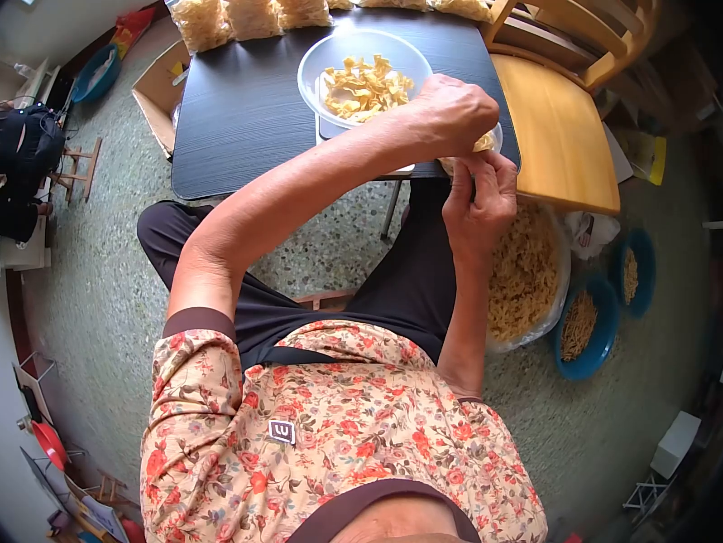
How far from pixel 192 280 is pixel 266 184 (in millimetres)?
103

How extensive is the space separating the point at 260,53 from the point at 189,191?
0.300 m

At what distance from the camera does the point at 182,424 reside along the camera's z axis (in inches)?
5.18

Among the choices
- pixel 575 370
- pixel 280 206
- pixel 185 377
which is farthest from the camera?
pixel 575 370

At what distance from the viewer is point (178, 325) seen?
17.0 cm

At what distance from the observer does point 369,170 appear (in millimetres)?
213

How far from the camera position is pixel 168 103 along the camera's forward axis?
0.709 metres

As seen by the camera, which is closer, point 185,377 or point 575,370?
point 185,377

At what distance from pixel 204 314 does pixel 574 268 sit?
132.0 centimetres

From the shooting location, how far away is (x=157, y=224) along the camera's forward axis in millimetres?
390

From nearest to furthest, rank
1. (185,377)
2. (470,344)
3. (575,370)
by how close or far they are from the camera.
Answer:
(185,377)
(470,344)
(575,370)

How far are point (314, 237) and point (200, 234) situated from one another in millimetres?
671

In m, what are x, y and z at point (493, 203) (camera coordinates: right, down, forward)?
(0.128, -0.064, 0.241)

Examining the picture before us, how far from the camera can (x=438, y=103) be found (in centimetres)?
20.2

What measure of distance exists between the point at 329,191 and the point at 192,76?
463mm

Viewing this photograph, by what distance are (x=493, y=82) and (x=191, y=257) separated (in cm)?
56.1

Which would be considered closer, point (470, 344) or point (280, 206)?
point (280, 206)

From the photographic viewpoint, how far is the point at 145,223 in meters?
0.387

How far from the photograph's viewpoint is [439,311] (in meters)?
0.425

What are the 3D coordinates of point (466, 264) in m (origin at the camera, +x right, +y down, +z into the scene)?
(0.118, -0.007, 0.298)

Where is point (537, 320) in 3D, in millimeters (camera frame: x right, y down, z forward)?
(565, 157, 755)

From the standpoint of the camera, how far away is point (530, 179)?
473 millimetres
